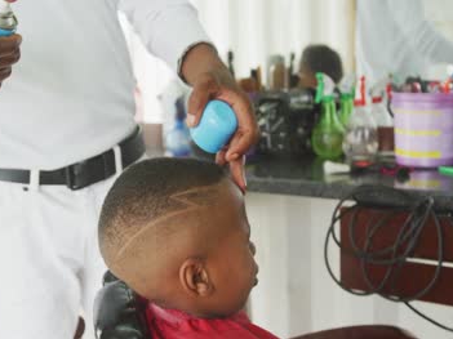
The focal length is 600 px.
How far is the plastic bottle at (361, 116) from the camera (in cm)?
180.7
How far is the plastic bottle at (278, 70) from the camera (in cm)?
204.3
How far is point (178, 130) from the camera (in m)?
2.15
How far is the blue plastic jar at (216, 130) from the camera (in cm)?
87.1
